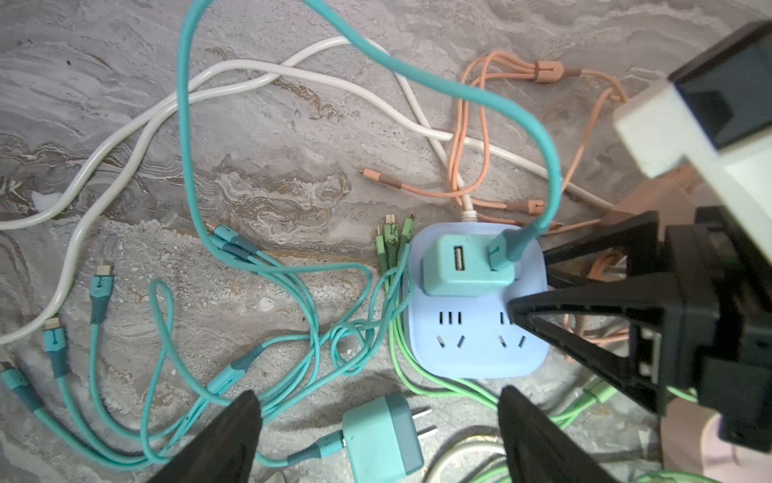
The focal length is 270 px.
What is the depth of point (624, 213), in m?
0.200
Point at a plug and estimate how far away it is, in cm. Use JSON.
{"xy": [382, 436], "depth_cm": 17.3}
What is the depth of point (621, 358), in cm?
14.8
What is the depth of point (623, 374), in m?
0.141
